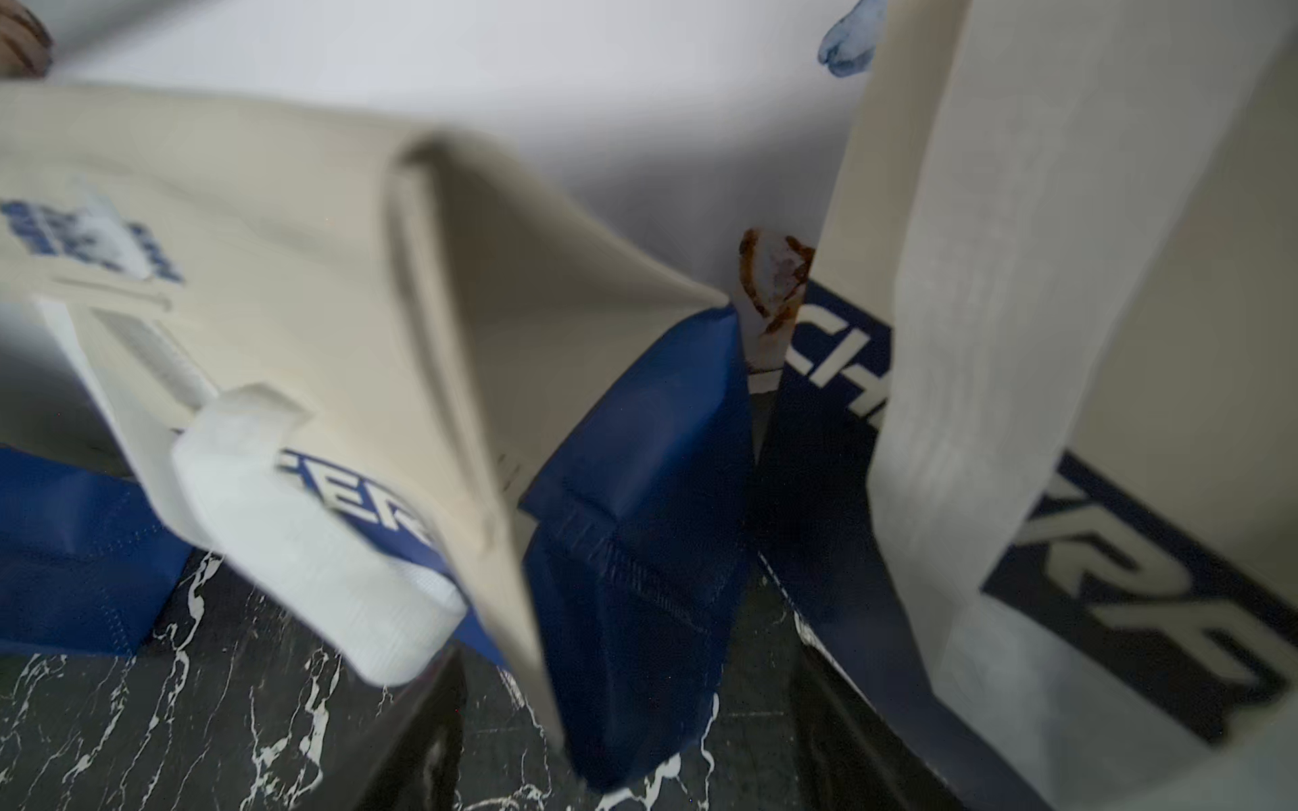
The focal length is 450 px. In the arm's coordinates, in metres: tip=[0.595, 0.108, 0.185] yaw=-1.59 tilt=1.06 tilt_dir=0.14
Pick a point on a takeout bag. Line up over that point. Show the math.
Takeout bag: pixel (281, 232)
Going straight down, the gripper lands at: (719, 703)
Error right in the image ~ -0.019 m
Error up in the image ~ 0.034 m
Image right, in the arm's axes = (cos(yaw), sin(yaw)) = (cos(-1.59), sin(-1.59)) = (-0.019, -1.000)
Image up, in the arm's axes = (-sin(yaw), cos(yaw)) = (1.000, -0.019)
Move = error right * image right + error up * image up = -0.019 * (-0.019, -1.000) + 0.034 * (1.000, -0.019) = (0.034, 0.018) m
New position = tip + move = (0.595, 0.108) + (0.034, 0.018) = (0.629, 0.126) m
Distance to move = sqrt(0.034**2 + 0.018**2) = 0.038 m
Already lined up (within 0.02 m)? 0.038 >= 0.02, so no
